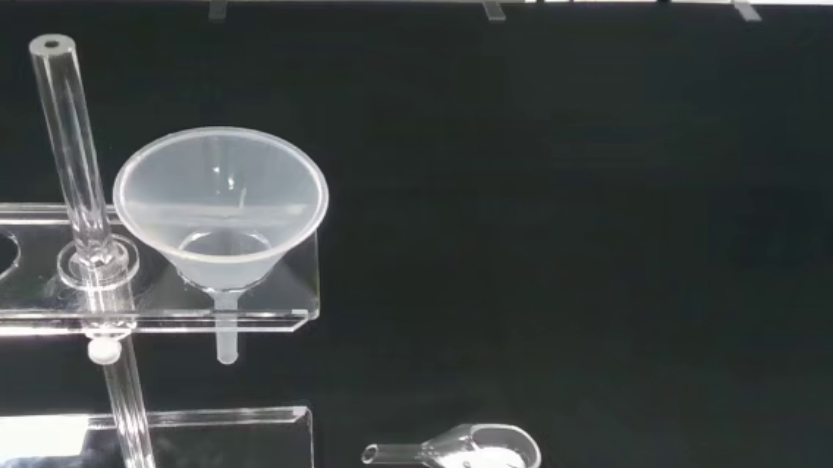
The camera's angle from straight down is 49°.
